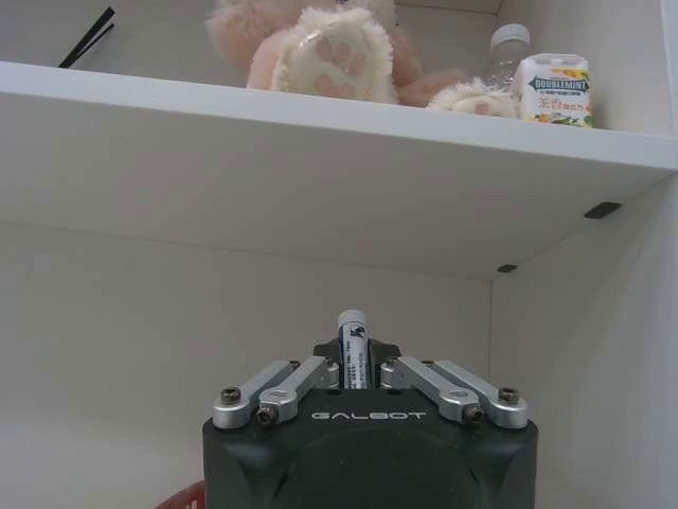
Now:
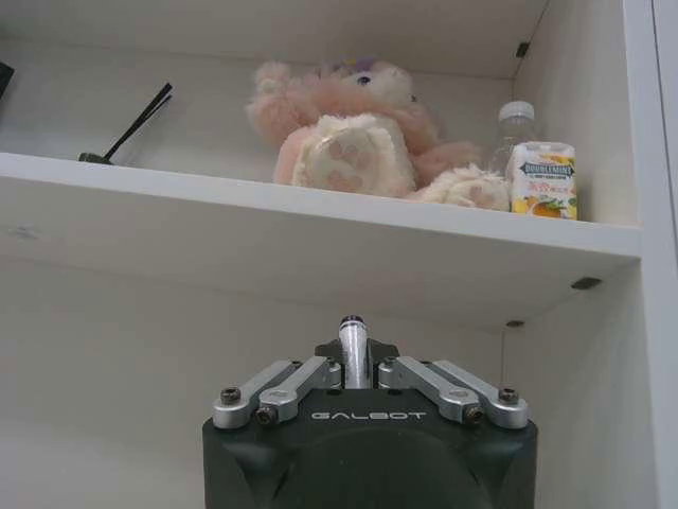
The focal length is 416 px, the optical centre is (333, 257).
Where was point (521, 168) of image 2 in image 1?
[531, 83]
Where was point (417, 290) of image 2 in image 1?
[409, 229]
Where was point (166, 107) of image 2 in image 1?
[109, 39]
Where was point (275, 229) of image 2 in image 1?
[251, 150]
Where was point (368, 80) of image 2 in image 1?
[347, 0]
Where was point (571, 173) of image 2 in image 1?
[586, 88]
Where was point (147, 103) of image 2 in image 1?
[87, 31]
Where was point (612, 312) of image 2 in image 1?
[637, 237]
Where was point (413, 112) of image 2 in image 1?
[398, 37]
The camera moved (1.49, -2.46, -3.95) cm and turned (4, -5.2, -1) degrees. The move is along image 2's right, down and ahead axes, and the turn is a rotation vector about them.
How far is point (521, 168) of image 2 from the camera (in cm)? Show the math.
Match in image 1: (531, 83)
Lens distortion: small
Without the rotation = (531, 83) rotated by (-4, 5.2, 1) degrees = (576, 113)
Parallax in x = 576 - 521 = 55 px
Pixels from centre = 576 - 333 = 243 px
Depth = (focal length * move right - pixels from centre * move ahead) / parallax = (416 * 1.49 - 243 * (-3.95)) / 55 = (619.84 - (-959.85)) / 55 = 1579.69 / 55 = 28.7 cm
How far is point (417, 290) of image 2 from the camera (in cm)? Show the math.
Match in image 1: (409, 229)
Lens distortion: small
Without the rotation = (409, 229) rotated by (-4, 5.2, 1) degrees = (449, 260)
Parallax in x = 449 - 417 = 32 px
Pixels from centre = 449 - 333 = 116 px
Depth = (focal length * move right - pixels from centre * move ahead) / parallax = (416 * 1.49 - 116 * (-3.95)) / 32 = (619.84 - (-458.2)) / 32 = 1078.04 / 32 = 33.7 cm
